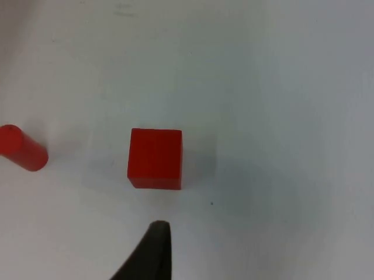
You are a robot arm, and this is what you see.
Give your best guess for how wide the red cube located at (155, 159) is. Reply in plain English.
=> The breadth of the red cube located at (155, 159) is about 1.9 inches.
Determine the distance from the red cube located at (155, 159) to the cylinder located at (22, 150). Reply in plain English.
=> The Euclidean distance from the red cube located at (155, 159) to the cylinder located at (22, 150) measures 4.7 inches.
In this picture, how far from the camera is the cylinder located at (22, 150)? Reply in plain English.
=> The cylinder located at (22, 150) is at a depth of 12.8 inches.
